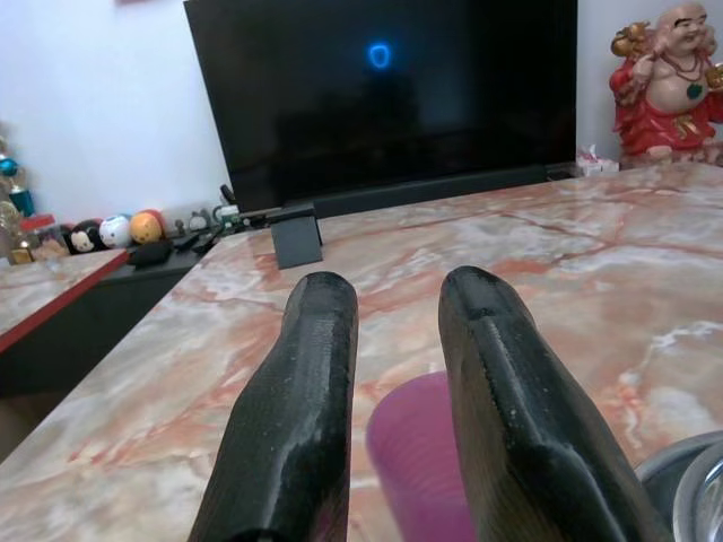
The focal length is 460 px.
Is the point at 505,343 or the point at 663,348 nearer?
the point at 505,343

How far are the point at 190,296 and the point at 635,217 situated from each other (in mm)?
599

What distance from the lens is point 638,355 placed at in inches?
13.26

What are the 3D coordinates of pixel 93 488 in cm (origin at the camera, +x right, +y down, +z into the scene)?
(-18.2, 14.5, 30.7)

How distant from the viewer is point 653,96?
4.197ft

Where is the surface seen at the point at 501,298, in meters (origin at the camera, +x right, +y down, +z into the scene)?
(0.026, 0.005, 0.087)

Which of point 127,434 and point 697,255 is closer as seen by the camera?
point 127,434

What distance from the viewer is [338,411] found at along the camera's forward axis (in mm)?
64

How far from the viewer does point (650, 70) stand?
1.236m

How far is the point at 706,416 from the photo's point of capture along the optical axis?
10.82 inches

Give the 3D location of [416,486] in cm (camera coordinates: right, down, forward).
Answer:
(2.0, 8.3, 17.8)

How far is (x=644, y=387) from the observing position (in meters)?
0.305

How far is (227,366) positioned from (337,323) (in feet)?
1.229

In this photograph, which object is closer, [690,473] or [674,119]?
[690,473]

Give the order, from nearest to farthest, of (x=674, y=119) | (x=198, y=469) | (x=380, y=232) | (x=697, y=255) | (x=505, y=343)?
(x=505, y=343)
(x=198, y=469)
(x=697, y=255)
(x=380, y=232)
(x=674, y=119)

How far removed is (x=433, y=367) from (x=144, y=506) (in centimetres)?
22.1

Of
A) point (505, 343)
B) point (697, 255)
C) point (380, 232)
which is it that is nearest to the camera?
point (505, 343)

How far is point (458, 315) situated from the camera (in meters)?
0.088

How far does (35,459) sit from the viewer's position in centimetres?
34.8

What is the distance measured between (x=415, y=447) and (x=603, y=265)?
14.80 inches

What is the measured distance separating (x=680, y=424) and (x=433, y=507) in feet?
0.635

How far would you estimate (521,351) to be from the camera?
6.9 cm

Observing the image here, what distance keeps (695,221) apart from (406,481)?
1.804 ft
